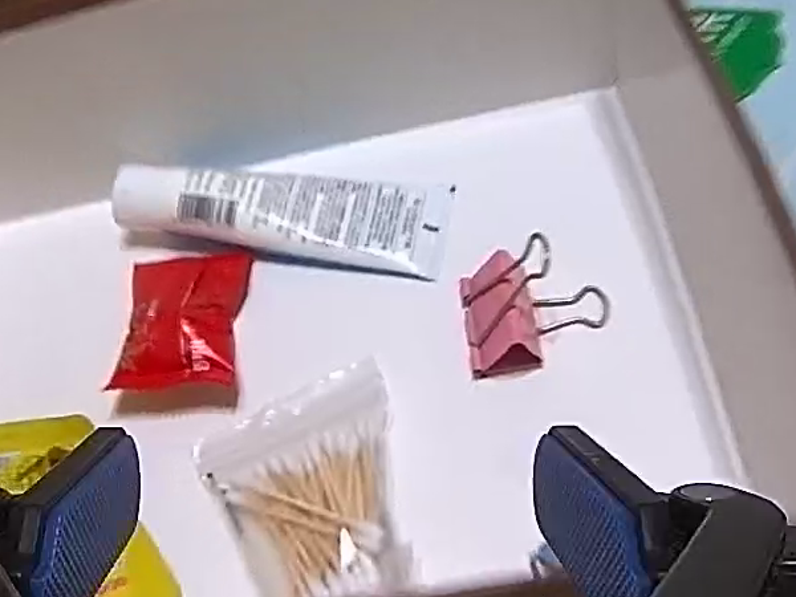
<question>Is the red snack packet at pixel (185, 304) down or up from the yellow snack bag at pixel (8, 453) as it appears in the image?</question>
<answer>up</answer>
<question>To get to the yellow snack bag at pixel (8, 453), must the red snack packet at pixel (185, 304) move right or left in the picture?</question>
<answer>left</answer>
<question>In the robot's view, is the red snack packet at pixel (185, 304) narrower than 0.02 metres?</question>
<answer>nope</answer>
